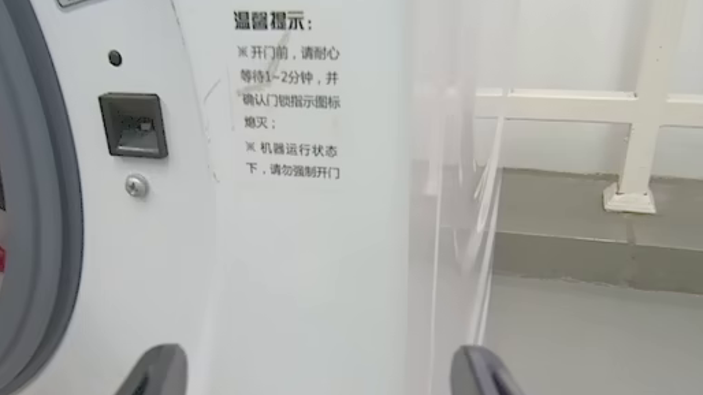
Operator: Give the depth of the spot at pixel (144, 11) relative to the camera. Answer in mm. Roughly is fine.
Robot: 202 millimetres
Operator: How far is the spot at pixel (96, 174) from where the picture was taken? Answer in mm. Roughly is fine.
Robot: 234 millimetres
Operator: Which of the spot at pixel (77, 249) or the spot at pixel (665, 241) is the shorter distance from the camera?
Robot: The spot at pixel (77, 249)
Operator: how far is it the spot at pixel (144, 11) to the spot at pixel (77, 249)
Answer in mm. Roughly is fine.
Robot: 102 millimetres
